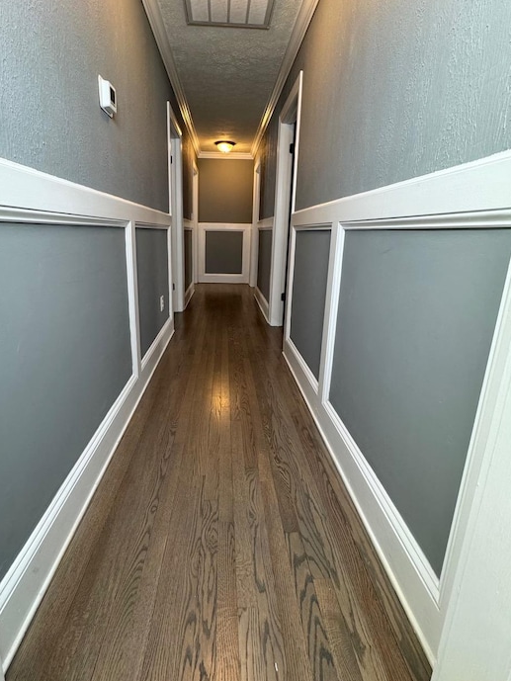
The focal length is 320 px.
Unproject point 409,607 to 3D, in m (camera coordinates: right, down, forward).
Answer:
(0.38, 0.65, 0.90)

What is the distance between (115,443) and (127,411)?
0.61 ft

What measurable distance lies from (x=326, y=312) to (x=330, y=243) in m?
0.33

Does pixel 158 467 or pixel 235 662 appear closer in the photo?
pixel 235 662

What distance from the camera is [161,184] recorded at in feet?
7.46

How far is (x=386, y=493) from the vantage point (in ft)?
3.35

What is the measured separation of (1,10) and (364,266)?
3.88 ft

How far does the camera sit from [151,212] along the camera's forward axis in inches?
76.6

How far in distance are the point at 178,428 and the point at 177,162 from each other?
2.82m

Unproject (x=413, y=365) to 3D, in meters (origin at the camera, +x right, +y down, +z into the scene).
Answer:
(0.41, 0.06, 0.88)

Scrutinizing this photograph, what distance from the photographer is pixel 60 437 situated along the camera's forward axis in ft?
3.13

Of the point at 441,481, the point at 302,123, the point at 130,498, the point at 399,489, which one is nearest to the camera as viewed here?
the point at 441,481

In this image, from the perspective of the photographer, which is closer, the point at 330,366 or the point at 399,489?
the point at 399,489

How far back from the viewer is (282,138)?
8.89ft

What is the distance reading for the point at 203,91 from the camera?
2781mm

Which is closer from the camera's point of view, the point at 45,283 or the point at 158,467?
the point at 45,283

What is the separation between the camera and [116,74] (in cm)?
125

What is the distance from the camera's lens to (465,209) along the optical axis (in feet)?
2.10

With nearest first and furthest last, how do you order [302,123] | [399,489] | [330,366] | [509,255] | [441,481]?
[509,255]
[441,481]
[399,489]
[330,366]
[302,123]

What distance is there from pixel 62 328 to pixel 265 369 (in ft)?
5.03

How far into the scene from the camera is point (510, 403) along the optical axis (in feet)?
1.66

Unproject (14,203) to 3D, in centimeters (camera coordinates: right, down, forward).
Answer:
(-53, -30, 64)

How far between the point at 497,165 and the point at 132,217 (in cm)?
147
